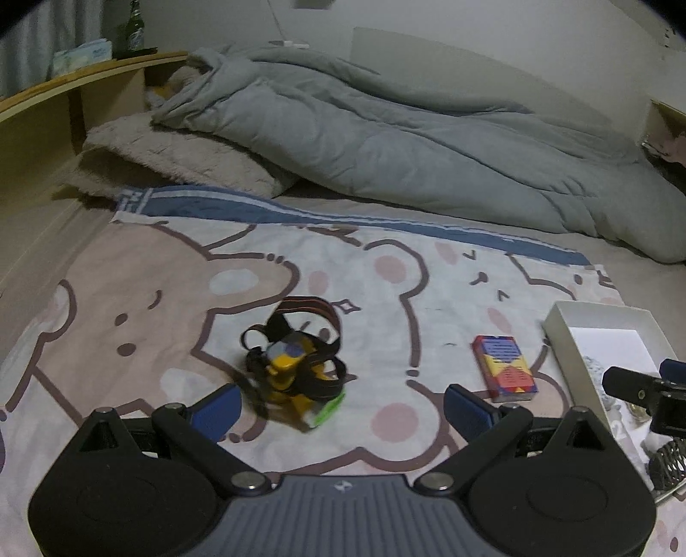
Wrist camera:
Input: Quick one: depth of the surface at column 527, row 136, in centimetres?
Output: 73.0 cm
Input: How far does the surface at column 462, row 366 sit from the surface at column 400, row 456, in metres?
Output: 0.139 m
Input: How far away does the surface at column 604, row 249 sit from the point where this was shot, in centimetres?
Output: 65.8 cm
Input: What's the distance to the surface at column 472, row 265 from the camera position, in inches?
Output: 18.3 in
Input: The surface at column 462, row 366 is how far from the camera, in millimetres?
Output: 351 mm
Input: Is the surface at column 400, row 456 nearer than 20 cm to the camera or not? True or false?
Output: false
